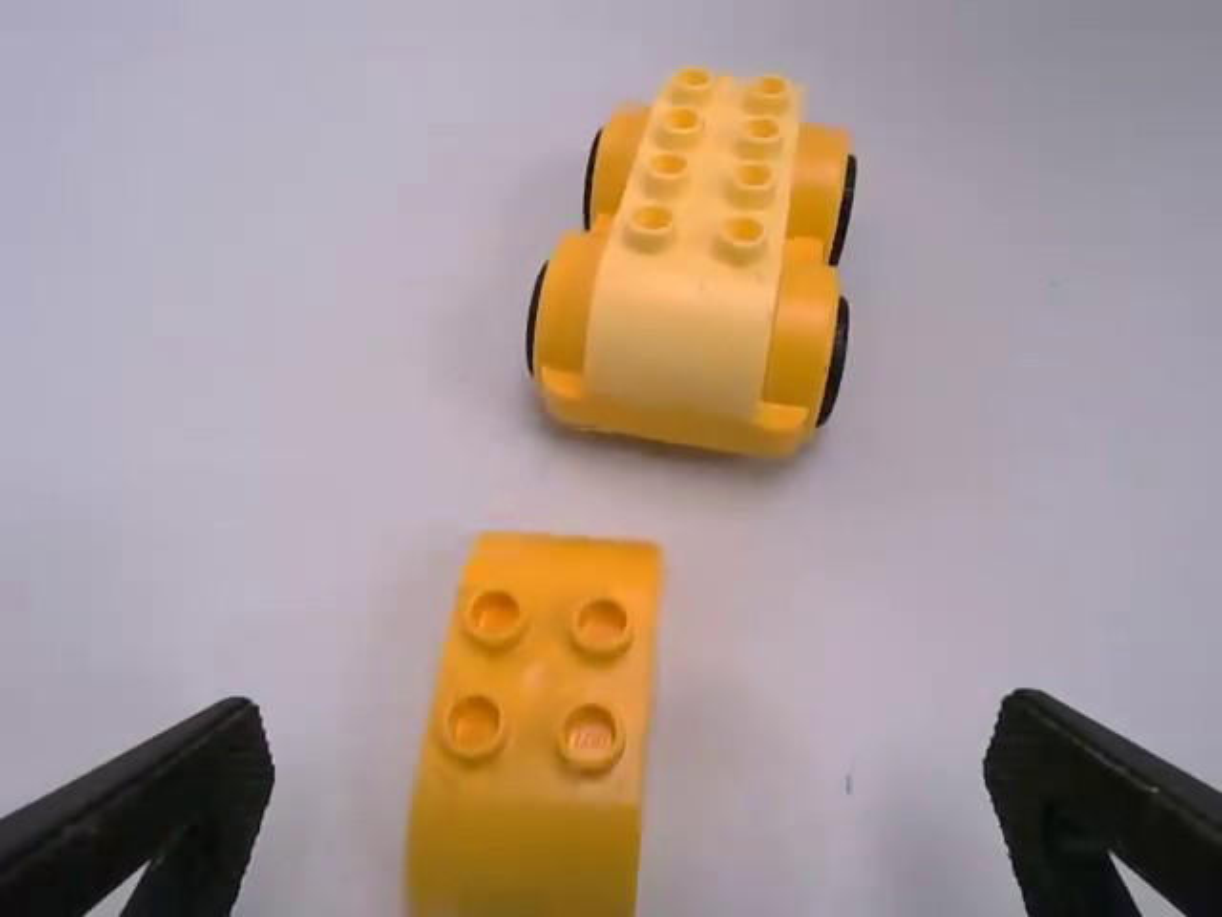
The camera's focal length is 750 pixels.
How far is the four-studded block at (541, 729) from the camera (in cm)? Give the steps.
Real span ≈ 3.0 cm
Edges: (428, 721), (647, 738)
Span in pixels = √((647 - 428)² + (738 - 721)²) = 220 px
Depth = focal length × real span / span in pixels = 750 × 3.0 / 220 = 10.2 cm
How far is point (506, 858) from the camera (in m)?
0.095
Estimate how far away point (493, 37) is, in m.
0.254
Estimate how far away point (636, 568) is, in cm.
11.8
